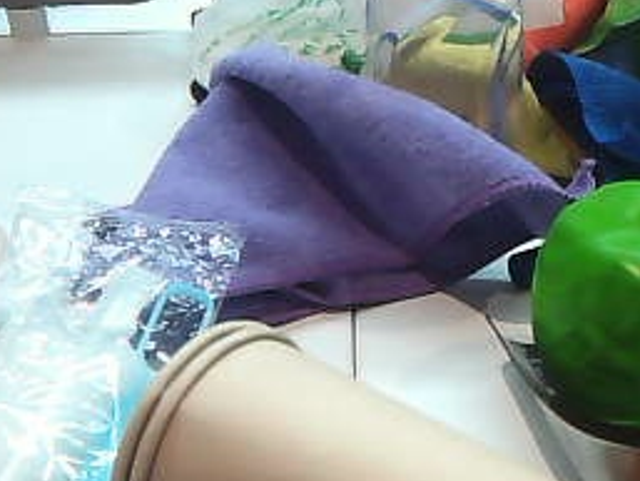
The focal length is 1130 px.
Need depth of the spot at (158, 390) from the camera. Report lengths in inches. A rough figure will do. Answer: Roughly 11 in.
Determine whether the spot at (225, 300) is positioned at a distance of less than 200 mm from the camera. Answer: No.
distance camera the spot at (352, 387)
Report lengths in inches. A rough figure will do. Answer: Roughly 11 in.
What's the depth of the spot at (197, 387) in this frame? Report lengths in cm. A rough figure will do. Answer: Roughly 28 cm.
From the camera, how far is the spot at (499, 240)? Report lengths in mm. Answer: Roughly 436 mm.
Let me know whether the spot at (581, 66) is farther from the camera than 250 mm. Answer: Yes.
